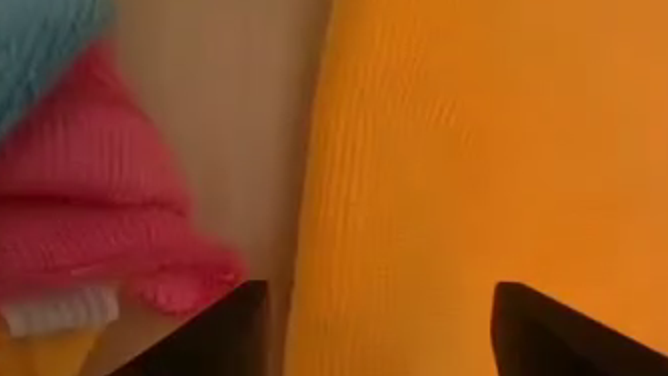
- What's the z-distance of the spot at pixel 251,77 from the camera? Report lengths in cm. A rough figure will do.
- ~15 cm
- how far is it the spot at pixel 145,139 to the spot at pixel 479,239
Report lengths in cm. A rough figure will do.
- ~8 cm
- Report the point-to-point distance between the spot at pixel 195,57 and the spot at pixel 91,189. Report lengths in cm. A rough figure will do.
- ~4 cm
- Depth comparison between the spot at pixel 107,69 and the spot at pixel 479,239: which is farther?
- the spot at pixel 479,239
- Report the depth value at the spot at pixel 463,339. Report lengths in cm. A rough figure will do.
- ~15 cm
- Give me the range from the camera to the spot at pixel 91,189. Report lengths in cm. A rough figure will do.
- ~11 cm
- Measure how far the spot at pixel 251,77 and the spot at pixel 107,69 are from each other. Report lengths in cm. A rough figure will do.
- ~3 cm
